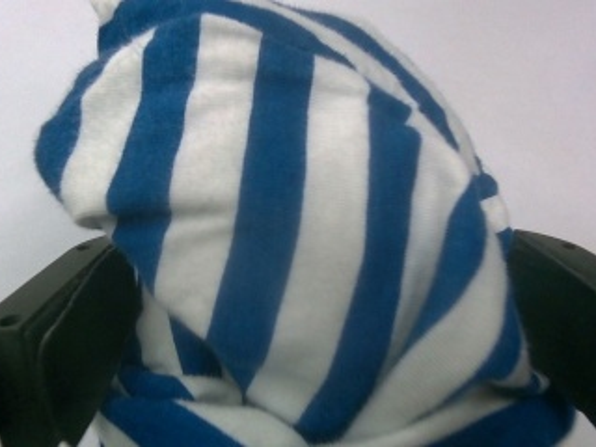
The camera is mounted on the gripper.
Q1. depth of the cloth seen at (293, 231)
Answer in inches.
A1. I'd estimate 2.1 inches.

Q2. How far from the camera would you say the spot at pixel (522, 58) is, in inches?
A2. Its depth is about 8.1 inches.

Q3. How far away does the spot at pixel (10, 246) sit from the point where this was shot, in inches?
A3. It's about 5.0 inches away.

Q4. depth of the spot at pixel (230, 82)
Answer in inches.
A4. It's about 2.1 inches away.

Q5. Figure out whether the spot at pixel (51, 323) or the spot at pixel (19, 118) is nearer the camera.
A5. The nearer one is the spot at pixel (51, 323).

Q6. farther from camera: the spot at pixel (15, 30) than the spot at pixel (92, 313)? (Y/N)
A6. Y.

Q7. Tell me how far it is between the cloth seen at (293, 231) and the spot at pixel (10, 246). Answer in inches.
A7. roughly 4.7 inches

